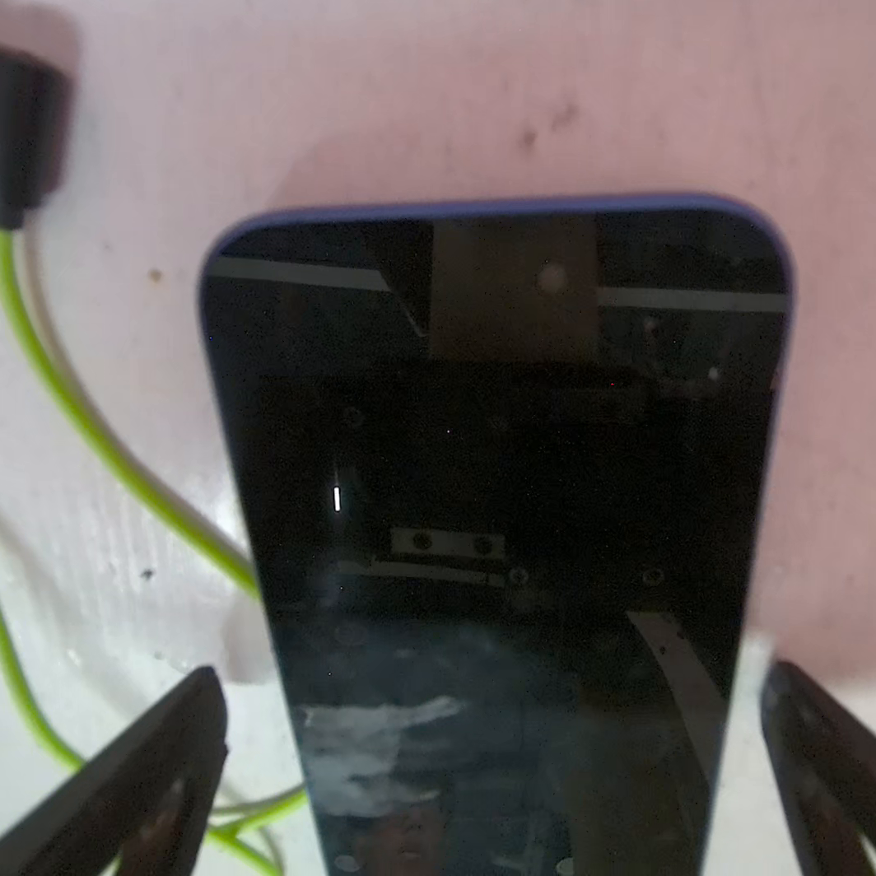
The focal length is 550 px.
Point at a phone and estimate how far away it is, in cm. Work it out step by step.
Location: (495, 379)
Edges: (249, 535), (755, 535)
Apparent size = 755 - 249 = 506 px
True size ≈ 7.3 cm
Distance = focal length · true size / apparent size = 550 · 7.3 / 506 = 7.9 cm
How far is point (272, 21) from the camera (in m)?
0.067
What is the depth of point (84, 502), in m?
0.091
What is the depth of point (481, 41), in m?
0.067
